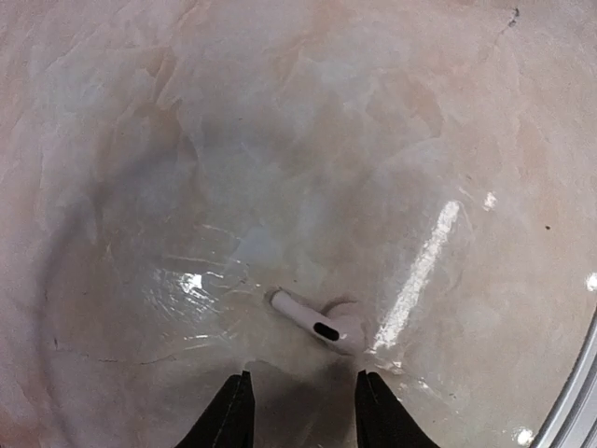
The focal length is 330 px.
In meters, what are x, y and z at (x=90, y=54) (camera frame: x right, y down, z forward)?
(-0.094, -0.076, 0.113)

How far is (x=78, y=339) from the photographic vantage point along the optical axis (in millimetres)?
100

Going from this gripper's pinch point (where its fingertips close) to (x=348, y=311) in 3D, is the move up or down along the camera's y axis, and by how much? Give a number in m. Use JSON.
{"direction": "up", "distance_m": 0.022}

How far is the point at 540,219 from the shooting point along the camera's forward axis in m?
0.110

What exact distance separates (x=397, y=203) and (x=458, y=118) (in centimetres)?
4.5

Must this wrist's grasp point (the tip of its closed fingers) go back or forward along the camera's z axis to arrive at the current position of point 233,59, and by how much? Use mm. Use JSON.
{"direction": "forward", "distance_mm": 19}

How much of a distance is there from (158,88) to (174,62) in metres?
0.013

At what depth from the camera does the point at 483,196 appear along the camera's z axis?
110 millimetres

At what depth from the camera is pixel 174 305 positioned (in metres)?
0.103

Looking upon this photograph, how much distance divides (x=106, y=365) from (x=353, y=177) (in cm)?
11.2

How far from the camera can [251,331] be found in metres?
0.103

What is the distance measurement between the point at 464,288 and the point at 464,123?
0.063 metres

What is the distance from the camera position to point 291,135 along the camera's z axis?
0.111m

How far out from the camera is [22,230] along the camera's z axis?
0.342 ft

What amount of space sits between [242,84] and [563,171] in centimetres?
14.1

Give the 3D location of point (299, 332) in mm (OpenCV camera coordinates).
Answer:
(0, 35, 103)

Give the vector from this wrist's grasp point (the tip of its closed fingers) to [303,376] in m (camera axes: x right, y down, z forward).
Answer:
(0.000, 0.000, 0.007)

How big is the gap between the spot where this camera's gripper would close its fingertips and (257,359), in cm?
1.8

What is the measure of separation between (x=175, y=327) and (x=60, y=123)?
3.85 inches

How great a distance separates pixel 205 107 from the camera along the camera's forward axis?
11.1 centimetres

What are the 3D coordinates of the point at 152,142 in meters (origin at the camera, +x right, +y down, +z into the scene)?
(-0.053, -0.030, 0.109)

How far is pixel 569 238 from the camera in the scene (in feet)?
0.358
